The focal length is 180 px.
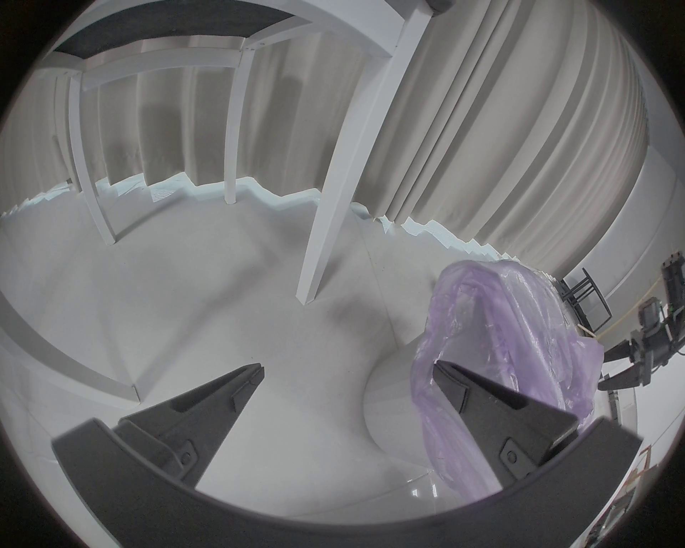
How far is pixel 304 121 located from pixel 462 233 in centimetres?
75.1

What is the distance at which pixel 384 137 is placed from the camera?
0.464 metres

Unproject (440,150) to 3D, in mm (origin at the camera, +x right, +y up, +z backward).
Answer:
(282, 363, -431)

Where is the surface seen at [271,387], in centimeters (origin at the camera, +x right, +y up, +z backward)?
(-10.2, -16.1, -22.9)

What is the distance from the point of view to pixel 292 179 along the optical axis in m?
0.496

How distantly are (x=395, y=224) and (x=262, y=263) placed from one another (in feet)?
1.688

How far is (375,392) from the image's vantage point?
22.3 cm

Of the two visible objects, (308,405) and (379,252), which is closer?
(308,405)

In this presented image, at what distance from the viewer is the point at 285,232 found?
45.1cm

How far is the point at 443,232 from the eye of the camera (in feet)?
2.562

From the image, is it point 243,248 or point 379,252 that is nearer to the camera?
point 243,248

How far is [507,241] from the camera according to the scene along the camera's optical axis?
32.88 inches

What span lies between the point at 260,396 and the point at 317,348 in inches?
4.57

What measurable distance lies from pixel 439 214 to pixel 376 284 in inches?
21.78

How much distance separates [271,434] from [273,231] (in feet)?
1.359

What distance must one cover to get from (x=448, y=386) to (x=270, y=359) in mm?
254

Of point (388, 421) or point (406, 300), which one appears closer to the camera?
point (388, 421)

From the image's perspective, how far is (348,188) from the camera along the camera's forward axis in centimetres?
18.2

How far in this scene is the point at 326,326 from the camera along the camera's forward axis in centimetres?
32.4

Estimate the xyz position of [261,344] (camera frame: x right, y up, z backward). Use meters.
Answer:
(-0.128, -0.108, -0.264)

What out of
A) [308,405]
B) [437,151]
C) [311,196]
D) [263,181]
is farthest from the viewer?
[311,196]

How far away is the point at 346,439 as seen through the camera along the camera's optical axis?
0.211m

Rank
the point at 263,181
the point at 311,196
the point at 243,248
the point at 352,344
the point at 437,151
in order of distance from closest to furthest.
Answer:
the point at 352,344 → the point at 243,248 → the point at 437,151 → the point at 263,181 → the point at 311,196
